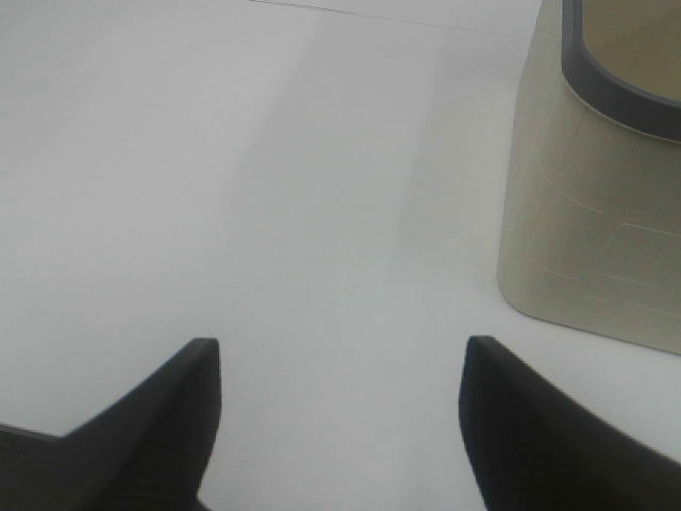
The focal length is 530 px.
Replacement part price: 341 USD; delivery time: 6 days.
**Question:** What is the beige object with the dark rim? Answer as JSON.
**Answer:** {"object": "bin"}

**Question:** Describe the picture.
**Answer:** A beige bin with a dark rim stands at the right of a mostly empty white surface, with two dark gripper fingers in the foreground.

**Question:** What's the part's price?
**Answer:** 341 USD

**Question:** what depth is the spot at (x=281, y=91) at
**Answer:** The spot at (x=281, y=91) sits 0.580 metres from the camera.

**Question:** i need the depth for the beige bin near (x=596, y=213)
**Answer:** From the lens, the beige bin near (x=596, y=213) is about 0.306 metres away.

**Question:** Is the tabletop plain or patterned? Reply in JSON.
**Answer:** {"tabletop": "plain"}

